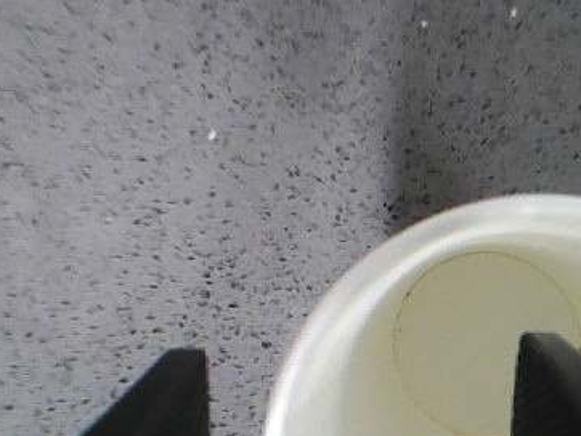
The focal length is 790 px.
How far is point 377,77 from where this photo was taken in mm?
255

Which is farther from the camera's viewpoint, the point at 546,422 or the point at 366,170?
the point at 366,170

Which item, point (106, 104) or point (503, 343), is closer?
point (503, 343)

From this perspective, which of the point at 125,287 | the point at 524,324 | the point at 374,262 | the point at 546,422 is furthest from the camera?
the point at 125,287

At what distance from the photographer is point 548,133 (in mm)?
246

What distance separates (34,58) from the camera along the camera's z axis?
0.275 metres

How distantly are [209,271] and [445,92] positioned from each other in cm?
9.7

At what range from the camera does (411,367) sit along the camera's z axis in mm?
248

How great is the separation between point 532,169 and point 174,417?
0.177m

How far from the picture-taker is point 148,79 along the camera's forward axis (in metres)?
0.269

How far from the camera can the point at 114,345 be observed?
27.0cm

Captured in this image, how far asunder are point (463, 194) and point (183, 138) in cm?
9.4

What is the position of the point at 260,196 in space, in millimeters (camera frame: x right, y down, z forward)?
(-10, -7, 262)

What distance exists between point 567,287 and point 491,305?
24 millimetres

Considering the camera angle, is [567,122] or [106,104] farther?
[106,104]

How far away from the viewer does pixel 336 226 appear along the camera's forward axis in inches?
10.12

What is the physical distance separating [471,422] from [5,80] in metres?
0.191

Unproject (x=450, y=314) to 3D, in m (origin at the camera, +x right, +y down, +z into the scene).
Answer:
(0.050, 0.031, 0.246)

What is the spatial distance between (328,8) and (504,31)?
0.190 ft

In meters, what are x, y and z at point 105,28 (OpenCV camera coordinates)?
(-0.062, -0.064, 0.271)

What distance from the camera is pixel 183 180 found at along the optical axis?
10.48 inches

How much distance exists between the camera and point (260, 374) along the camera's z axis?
261 mm

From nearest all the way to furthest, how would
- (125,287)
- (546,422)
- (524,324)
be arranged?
(546,422), (524,324), (125,287)
